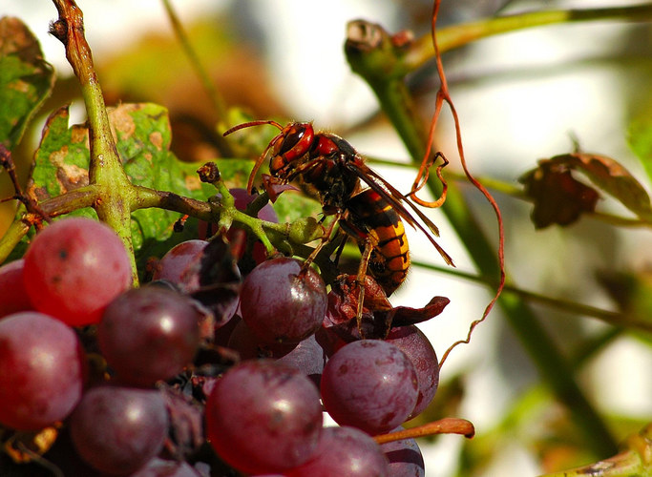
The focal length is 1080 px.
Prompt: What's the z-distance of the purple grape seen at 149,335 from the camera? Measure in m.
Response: 0.13 meters or so.

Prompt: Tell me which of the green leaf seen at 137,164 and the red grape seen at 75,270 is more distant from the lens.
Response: The green leaf is further away.

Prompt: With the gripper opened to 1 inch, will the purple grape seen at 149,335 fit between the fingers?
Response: yes

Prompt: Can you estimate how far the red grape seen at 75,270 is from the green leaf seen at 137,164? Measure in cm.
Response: Best guess: 5 centimeters.

